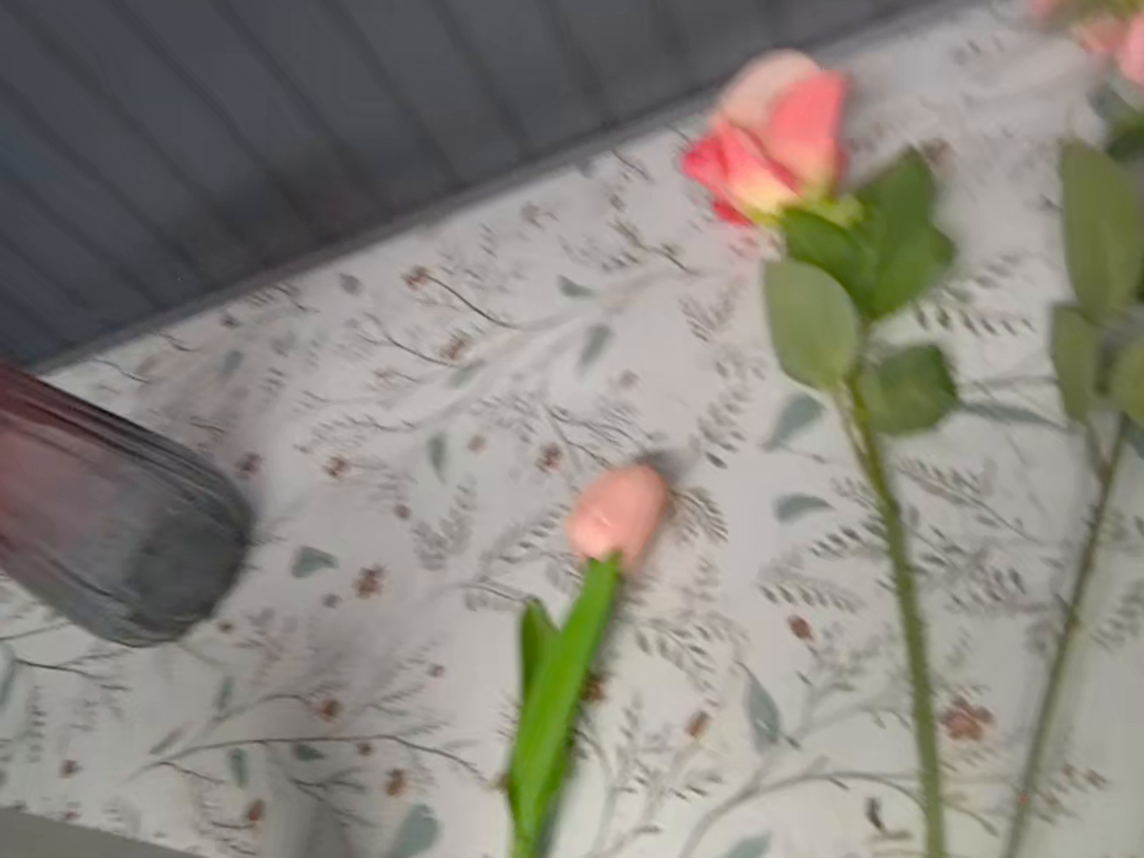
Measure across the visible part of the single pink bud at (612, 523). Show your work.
Actual span ~ 4.4 cm
Opposite edges: (592, 559), (648, 461)
Span in the image = sqrt((648 - 592)**2 + (559 - 461)**2) = 113 px
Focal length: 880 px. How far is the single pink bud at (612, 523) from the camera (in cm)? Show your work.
Distance = focal length * actual span / span in the image = 880 * 4.4 / 113 = 34.3 cm
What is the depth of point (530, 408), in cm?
44.6
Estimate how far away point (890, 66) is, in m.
0.45
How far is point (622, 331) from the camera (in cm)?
44.5
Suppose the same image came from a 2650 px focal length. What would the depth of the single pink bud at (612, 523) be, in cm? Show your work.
Distance = focal length * actual span / span in the image = 2650 * 4.4 / 113 = 103.2 cm
